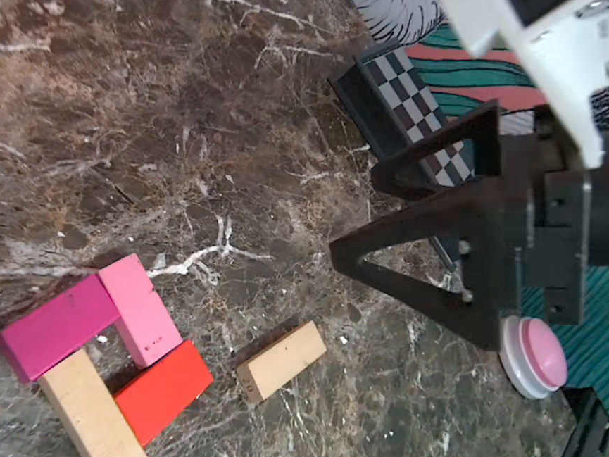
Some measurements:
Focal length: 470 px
**Please tell me the depth of the pink-and-white button as seen from the camera. I need it in inches. Use a full sentence.**
The pink-and-white button lies at roughly 21.8 in from the camera.

**What's the camera depth reading for the spot at pixel 517,184 (inches)? Use a full sentence.**
The photo places the spot at pixel 517,184 at a depth of 7.7 in.

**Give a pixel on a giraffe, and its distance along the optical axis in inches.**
I can't tell, because I don't see any giraffe.

**What's the distance to the spot at pixel 53,13 from the camera position (inches)? Use a full sentence.**
The z-distance from the camera to the spot at pixel 53,13 is 12.8 in.

